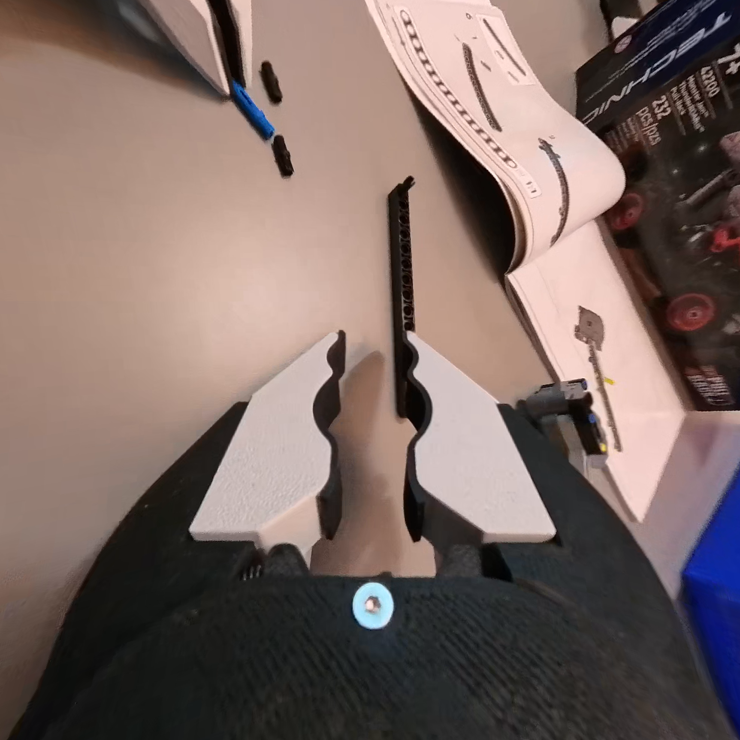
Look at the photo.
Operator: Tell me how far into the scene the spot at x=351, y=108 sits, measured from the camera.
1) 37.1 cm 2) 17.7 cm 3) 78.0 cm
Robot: 2)
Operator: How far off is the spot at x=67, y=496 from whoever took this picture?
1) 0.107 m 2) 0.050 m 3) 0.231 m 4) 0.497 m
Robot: 1)
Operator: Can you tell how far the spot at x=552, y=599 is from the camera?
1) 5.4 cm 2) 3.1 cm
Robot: 1)
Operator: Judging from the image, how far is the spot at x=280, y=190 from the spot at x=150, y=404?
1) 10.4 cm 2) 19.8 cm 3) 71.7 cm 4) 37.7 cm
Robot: 1)
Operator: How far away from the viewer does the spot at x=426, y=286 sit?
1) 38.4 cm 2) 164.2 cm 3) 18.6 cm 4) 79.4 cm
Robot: 3)
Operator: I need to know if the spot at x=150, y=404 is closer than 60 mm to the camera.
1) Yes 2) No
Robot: 2)
